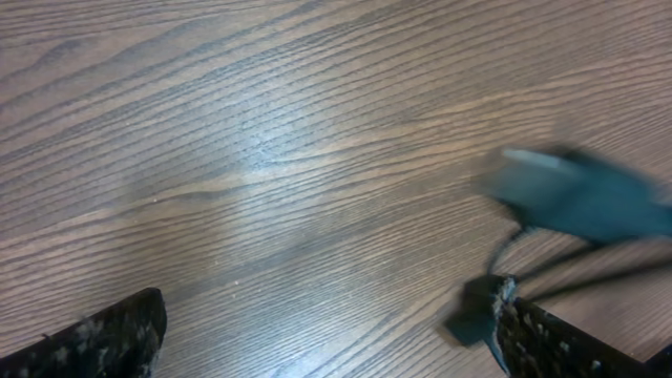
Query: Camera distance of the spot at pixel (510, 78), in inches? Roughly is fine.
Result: around 14 inches
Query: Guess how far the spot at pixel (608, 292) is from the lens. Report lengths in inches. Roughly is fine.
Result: around 16 inches
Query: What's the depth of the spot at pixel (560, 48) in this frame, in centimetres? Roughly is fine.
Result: around 37 centimetres
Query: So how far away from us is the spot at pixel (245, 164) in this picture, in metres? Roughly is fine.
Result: around 0.27 metres
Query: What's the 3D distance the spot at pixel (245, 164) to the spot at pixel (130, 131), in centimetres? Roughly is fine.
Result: around 8 centimetres
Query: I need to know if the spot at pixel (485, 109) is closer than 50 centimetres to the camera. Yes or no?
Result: yes
